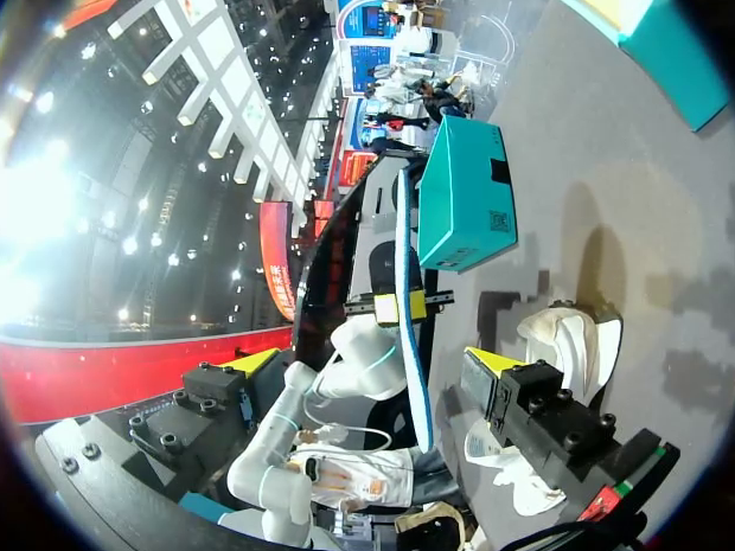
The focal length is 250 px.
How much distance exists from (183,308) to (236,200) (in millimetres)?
3342

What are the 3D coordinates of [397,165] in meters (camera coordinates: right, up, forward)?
(0.379, 1.393, 2.958)

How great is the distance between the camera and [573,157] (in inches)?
9.36

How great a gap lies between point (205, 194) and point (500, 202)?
688.1cm

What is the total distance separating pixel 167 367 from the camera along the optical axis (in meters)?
4.232

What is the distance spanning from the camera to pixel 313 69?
262.76 inches

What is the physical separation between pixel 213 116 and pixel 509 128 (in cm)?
747.1

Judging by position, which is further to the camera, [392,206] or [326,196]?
[326,196]

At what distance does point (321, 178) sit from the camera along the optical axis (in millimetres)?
7562

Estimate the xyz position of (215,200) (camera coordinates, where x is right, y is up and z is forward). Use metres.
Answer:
(-4.079, 1.937, 5.622)

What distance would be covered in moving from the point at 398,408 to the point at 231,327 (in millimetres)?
5843

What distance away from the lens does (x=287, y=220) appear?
6991 millimetres

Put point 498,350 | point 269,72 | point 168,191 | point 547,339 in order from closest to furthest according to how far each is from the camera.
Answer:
point 547,339, point 498,350, point 168,191, point 269,72

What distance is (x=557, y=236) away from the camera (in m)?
0.296

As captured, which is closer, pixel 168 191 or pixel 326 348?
pixel 326 348

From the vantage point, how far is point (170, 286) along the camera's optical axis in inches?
182.35

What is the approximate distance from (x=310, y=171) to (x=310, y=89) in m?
3.151

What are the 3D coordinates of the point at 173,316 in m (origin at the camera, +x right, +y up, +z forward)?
(-4.673, -1.064, 4.701)

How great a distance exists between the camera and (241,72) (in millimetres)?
4781

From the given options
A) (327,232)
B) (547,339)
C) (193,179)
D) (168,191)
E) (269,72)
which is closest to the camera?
(547,339)

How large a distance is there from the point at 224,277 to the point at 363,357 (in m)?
6.992

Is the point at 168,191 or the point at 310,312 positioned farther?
the point at 168,191

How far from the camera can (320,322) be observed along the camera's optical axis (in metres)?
2.788
